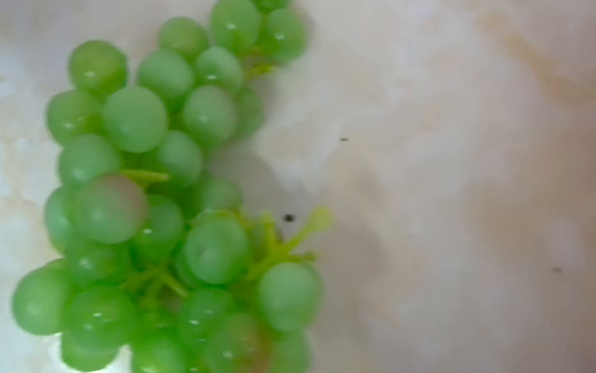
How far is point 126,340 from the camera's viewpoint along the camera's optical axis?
0.132 m

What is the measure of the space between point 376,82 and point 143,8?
4.11 inches

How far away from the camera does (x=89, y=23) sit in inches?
8.28

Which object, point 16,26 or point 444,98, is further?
point 16,26

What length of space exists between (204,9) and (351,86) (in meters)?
0.070

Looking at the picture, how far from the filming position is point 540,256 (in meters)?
0.175

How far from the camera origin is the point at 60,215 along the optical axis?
0.147 m

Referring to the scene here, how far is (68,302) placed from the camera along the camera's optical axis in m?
0.134

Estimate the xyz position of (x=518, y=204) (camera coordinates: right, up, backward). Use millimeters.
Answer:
(82, -7, -180)

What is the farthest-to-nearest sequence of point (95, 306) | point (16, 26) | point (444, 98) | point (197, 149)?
point (16, 26) > point (444, 98) > point (197, 149) > point (95, 306)

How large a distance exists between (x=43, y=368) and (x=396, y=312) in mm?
135

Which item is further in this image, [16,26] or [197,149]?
[16,26]

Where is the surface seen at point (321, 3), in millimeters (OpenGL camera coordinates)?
(10, 71, -204)

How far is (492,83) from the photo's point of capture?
190 mm

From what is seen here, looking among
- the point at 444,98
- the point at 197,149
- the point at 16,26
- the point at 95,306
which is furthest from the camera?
the point at 16,26

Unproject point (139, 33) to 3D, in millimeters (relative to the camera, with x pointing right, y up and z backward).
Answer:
(-68, 61, -207)

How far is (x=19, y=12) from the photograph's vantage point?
0.703 feet

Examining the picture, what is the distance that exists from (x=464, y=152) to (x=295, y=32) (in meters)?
0.078

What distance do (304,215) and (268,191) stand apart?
0.056 feet

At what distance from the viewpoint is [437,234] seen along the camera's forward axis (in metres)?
0.180

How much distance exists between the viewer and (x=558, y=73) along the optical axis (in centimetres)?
18.9

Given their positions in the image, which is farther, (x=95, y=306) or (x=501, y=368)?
(x=501, y=368)

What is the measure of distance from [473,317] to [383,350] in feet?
0.113
